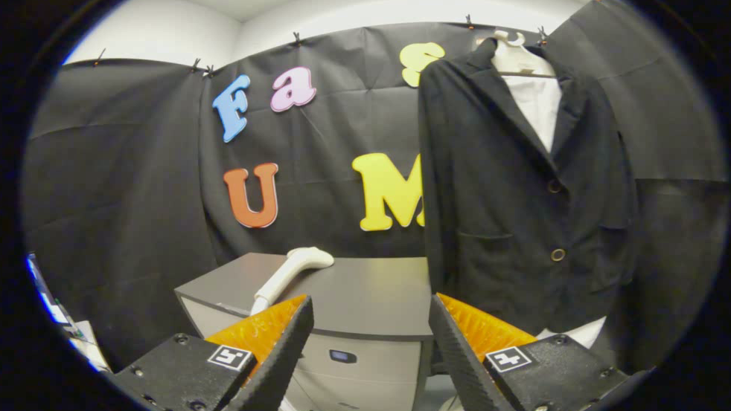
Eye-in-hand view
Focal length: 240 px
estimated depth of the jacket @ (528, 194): 31 centimeters.
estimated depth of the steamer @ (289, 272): 44 centimeters.
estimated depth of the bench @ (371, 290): 41 centimeters.
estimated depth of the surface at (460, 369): 7 centimeters.
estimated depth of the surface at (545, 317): 29 centimeters.
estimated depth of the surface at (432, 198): 41 centimeters.
